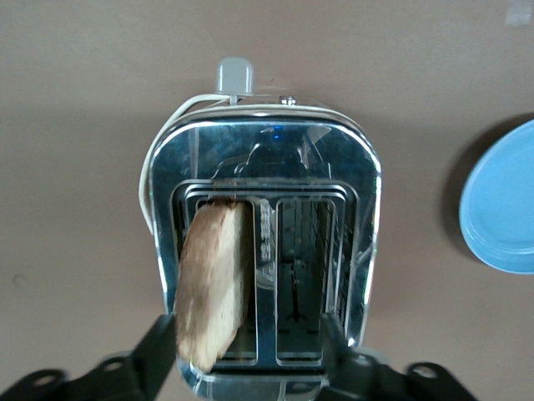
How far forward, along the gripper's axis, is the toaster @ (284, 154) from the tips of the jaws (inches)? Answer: 1.4
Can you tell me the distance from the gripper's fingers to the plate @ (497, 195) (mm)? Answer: 363
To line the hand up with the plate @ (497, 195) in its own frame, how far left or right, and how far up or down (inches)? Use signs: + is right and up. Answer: 11.1, 2.1
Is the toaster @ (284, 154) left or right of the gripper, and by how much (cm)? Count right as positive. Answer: 1.9
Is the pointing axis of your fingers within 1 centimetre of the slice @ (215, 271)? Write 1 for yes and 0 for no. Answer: 0
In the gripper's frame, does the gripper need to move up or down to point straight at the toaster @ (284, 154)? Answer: up
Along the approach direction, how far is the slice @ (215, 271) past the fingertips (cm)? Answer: 1.6
